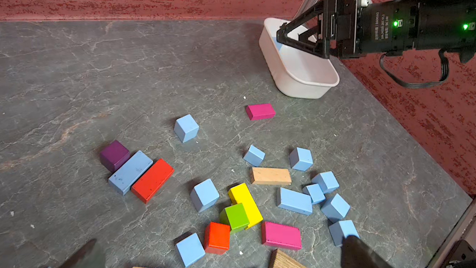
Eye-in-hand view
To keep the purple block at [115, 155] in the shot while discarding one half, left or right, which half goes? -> right
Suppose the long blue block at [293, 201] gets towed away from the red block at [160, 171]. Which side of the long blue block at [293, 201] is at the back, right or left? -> left
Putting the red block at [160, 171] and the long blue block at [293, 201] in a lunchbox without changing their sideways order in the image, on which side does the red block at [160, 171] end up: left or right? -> left
